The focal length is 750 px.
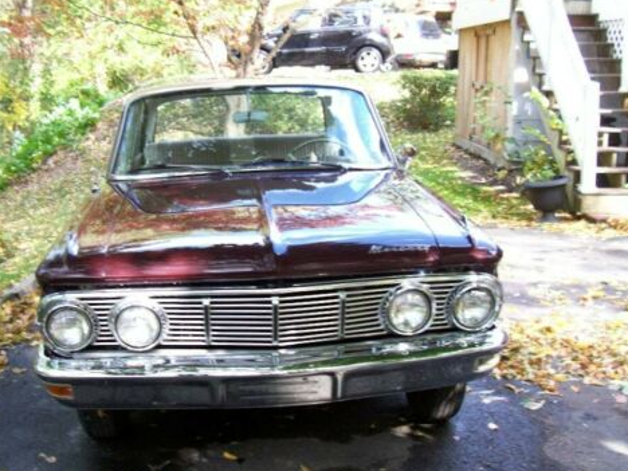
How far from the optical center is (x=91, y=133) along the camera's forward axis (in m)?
15.4

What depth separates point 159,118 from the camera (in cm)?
456

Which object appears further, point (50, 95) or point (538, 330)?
point (50, 95)

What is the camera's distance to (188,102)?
4638mm

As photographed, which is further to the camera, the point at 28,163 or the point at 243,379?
the point at 28,163

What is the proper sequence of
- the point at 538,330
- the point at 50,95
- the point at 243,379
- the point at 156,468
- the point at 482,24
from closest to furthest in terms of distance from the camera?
the point at 243,379, the point at 156,468, the point at 538,330, the point at 482,24, the point at 50,95

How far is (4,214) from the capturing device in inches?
478

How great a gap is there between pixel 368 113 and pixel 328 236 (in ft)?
5.49

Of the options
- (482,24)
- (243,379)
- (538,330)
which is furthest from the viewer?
(482,24)

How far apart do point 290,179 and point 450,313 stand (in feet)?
4.00

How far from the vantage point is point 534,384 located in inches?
177

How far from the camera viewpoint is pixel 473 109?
1265cm

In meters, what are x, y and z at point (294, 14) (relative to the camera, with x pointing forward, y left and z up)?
(11.88, 0.31, 3.51)

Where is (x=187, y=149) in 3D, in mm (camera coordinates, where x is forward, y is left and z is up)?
(4473, 763, 517)

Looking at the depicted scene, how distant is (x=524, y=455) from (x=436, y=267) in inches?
44.5

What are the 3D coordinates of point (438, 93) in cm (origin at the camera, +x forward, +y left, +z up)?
(1480, -242, 278)

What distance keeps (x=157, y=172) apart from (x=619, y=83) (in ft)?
25.8

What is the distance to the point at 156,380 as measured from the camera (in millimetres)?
2994

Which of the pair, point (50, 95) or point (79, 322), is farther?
point (50, 95)

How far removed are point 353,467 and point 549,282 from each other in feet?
11.6

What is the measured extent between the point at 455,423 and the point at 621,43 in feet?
25.8

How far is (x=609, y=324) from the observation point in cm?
547

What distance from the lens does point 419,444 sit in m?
3.74
